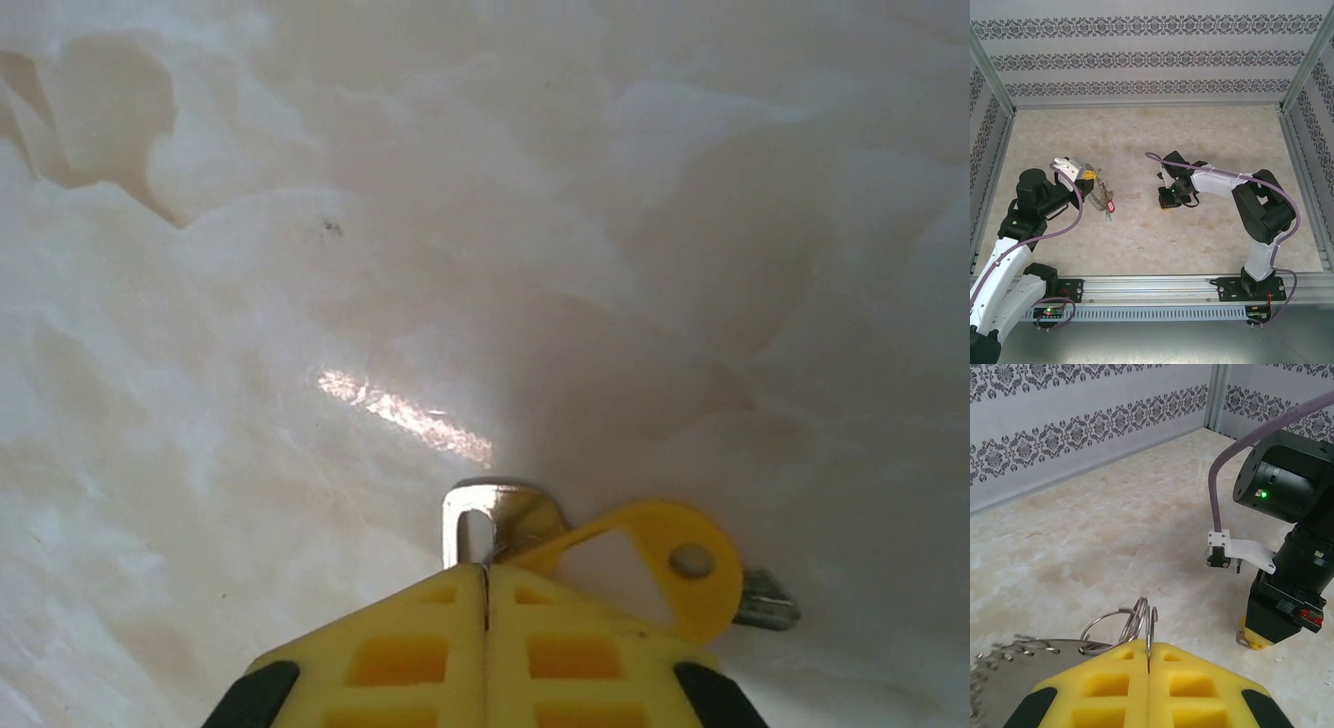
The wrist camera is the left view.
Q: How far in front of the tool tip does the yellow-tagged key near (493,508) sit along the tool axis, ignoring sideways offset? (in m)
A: 0.007
